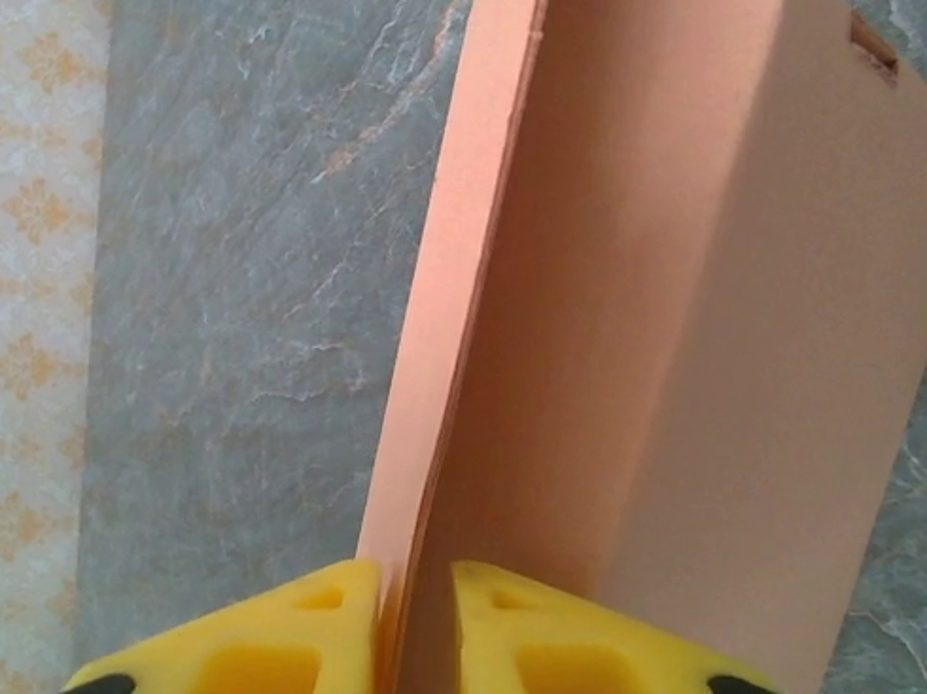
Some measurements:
Q1. The matte paper box at (697,345) is to the right of the end effector, true?
[A] Yes
[B] No
A1. A

Q2. What is the up/down distance the TCP must travel in the tool frame to align with the matte paper box at (697,345)?
[A] 3.1 cm down
[B] 3.1 cm up
A2. B

Q3. How far in front of the end effector tip, along its axis, is the matte paper box at (697,345)?
A3. 0.8 cm

